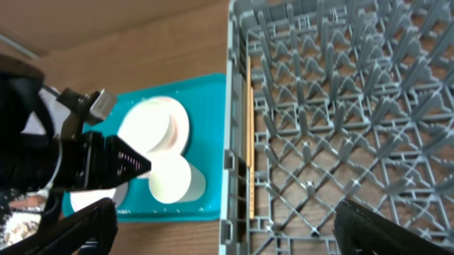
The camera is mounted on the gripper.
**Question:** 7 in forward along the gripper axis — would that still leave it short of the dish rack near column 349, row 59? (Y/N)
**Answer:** Y

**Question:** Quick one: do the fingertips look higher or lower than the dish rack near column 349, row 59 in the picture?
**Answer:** In the picture, the fingertips appear lower than the dish rack near column 349, row 59.

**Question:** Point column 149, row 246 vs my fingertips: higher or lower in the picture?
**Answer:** Point column 149, row 246 is lower in the picture.

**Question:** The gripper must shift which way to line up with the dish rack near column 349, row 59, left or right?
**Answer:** Should be right.

